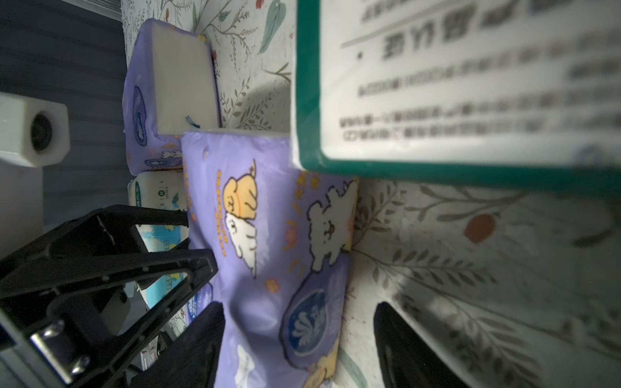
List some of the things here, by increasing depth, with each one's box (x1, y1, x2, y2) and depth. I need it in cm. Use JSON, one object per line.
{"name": "white green box", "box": [291, 0, 621, 196], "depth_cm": 3.0}
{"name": "purple tissue pack", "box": [182, 131, 358, 388], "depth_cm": 7.9}
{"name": "purple tissue pack", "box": [122, 19, 220, 176], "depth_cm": 17.7}

